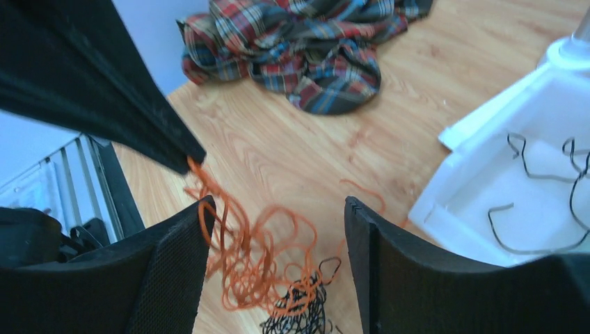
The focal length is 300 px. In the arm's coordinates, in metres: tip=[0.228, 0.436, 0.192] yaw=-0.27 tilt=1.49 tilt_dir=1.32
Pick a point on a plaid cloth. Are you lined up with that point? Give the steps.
Plaid cloth: pixel (298, 44)
Going straight down, the gripper lands at: (332, 289)
Offset right in the picture: about -0.015 m
Offset up in the picture: about 0.306 m
Picture right, in the arm's axes = (cos(yaw), sin(yaw)) = (cos(-0.27), sin(-0.27)) = (0.964, -0.267)
Picture up, in the arm's axes = (-sin(yaw), cos(yaw)) = (0.267, 0.964)
Move = offset right * picture right + offset up * picture up = -0.015 * (0.964, -0.267) + 0.306 * (0.267, 0.964) = (0.067, 0.299) m
Target = tip + move = (0.228, 0.436) + (0.067, 0.299) = (0.295, 0.735) m
Length of the move = sqrt(0.067^2 + 0.299^2) = 0.306 m
Lined up (within 0.02 m)? 0.306 >= 0.02, so no
